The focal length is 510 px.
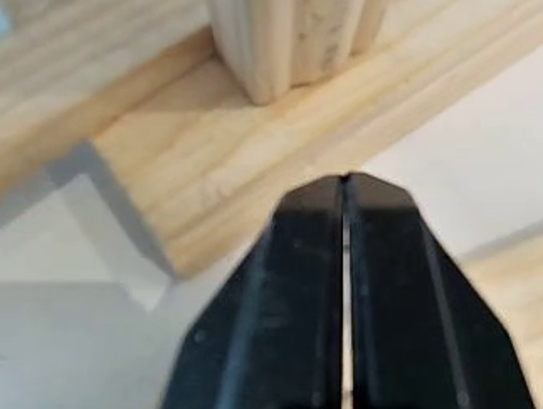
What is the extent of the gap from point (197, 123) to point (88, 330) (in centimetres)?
5.1

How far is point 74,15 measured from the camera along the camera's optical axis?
0.120 m

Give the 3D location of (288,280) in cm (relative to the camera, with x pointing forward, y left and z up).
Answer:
(7.1, -0.2, -1.0)

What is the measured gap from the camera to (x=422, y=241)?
75 millimetres

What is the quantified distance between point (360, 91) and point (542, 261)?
0.178 ft

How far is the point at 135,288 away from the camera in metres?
0.122

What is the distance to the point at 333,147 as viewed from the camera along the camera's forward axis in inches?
4.54

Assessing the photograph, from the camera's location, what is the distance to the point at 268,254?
2.96 inches

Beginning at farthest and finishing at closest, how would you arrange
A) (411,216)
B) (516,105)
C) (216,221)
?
(516,105)
(216,221)
(411,216)

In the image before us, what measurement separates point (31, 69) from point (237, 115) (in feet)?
0.144

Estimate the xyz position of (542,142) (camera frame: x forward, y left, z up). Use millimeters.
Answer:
(141, -79, 18)

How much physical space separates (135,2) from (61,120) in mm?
35

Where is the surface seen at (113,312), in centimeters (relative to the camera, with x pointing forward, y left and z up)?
(11.9, 3.4, -2.4)

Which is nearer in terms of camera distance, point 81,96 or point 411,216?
point 411,216

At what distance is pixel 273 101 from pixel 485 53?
0.205 feet

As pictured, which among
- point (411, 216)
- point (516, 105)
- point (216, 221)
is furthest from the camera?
point (516, 105)

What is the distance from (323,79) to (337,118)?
11 mm

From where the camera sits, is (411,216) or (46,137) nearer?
(411,216)

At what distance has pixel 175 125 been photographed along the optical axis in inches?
4.42

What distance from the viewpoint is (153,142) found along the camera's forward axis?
0.111m

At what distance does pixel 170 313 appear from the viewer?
0.119m

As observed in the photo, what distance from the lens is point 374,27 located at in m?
0.111

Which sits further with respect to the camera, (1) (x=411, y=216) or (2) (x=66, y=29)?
(2) (x=66, y=29)
